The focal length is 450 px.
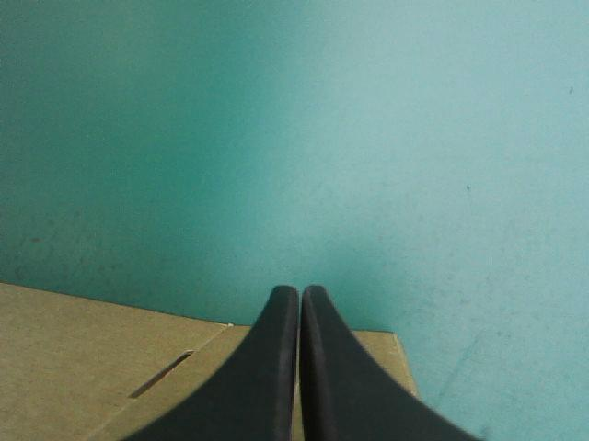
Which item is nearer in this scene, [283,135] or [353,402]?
[353,402]

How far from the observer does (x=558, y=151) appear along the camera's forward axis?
283 millimetres

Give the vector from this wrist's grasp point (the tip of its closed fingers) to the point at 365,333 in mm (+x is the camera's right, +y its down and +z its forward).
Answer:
(42, 49, 153)

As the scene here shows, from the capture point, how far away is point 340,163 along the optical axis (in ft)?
0.981

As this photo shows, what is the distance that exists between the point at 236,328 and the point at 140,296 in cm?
7.0

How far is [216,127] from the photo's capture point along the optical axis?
0.315m

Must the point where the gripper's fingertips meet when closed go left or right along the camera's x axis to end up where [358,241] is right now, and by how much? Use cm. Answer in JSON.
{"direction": "right", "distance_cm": 4.0}

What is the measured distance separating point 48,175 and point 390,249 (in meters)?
0.243

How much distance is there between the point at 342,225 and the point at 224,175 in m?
0.087

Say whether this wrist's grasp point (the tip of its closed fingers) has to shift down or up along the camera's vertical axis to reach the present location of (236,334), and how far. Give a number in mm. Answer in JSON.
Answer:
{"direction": "down", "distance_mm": 49}

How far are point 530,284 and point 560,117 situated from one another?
106mm

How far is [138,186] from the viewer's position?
315mm

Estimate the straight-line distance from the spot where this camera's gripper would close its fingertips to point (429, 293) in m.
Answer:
0.179

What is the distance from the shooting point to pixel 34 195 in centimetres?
32.4

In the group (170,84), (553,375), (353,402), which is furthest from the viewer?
(170,84)

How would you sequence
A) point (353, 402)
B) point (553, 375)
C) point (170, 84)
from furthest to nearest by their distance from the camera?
1. point (170, 84)
2. point (553, 375)
3. point (353, 402)

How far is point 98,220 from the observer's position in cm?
31.5

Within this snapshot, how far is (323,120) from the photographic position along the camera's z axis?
305mm

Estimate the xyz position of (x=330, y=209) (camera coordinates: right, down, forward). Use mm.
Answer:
(24, 7, 295)

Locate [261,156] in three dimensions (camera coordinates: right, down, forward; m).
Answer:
(-0.021, -0.029, 0.307)

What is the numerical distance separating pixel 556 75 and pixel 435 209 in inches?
4.49

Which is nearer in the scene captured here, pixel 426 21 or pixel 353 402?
pixel 353 402

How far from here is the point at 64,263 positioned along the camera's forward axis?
1.029 feet

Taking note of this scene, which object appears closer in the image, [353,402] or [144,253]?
[353,402]

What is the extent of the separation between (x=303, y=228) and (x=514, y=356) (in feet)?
0.478

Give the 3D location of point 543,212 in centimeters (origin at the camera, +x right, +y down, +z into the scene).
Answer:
(15.2, 0.8, 27.8)

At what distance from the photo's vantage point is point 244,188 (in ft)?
1.001
